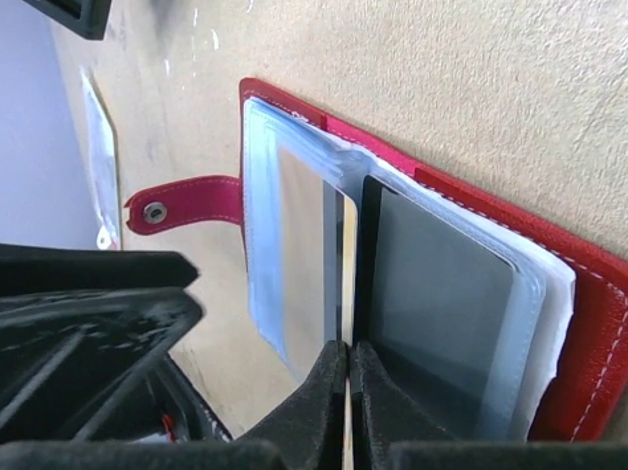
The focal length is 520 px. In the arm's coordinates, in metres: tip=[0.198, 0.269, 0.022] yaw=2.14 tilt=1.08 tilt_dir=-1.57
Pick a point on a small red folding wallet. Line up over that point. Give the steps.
Small red folding wallet: at (616, 298)
Going straight down, the gripper lands at: (386, 339)
Offset right in the picture ≈ 0.068 m
Offset up in the picture ≈ 0.038 m
Picture right, in the arm's axes = (cos(yaw), sin(yaw)) = (cos(2.14), sin(2.14)) = (-0.539, 0.842)
Picture up, in the arm's axes = (-sin(yaw), cos(yaw)) = (-0.842, -0.539)
Move = offset right * picture right + offset up * picture up = 0.068 * (-0.539, 0.842) + 0.038 * (-0.842, -0.539) = (-0.069, 0.037) m
Target = tip + move = (0.198, 0.269) + (-0.069, 0.037) = (0.129, 0.306) m
Distance to move = sqrt((-0.069)^2 + 0.037^2) = 0.078 m
Lined up before moving (within 0.02 m)? 0.078 >= 0.02, so no
